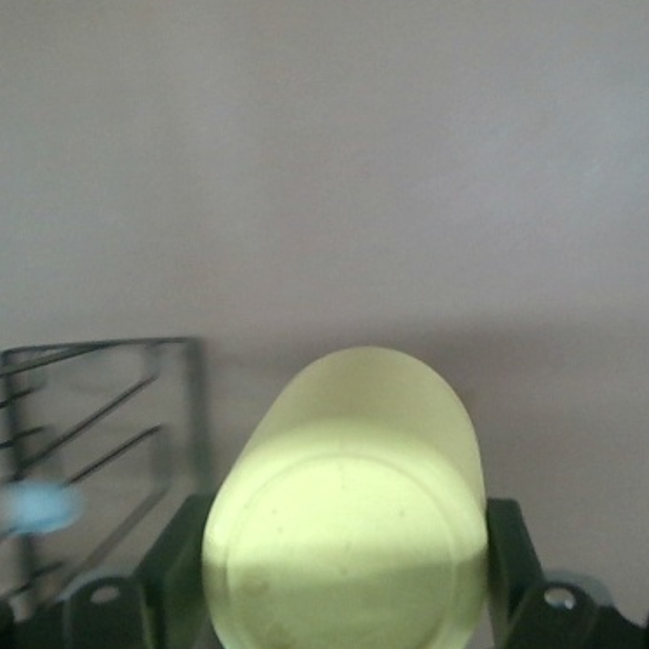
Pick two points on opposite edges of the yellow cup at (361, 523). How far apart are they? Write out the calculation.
Physical size ≈ 5.5 cm
Edges: (207, 523), (484, 523)
Apparent size = 484 − 207 = 277 px
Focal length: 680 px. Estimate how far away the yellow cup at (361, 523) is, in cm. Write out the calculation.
Depth = focal length × physical size ÷ apparent size = 680 × 5.5 ÷ 277 = 13.5 cm
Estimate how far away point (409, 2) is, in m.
0.383
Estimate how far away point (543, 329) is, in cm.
38.6
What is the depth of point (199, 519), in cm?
14.2
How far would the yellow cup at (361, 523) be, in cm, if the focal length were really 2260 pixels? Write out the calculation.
Depth = focal length × physical size ÷ apparent size = 2260 × 5.5 ÷ 277 = 44.9 cm
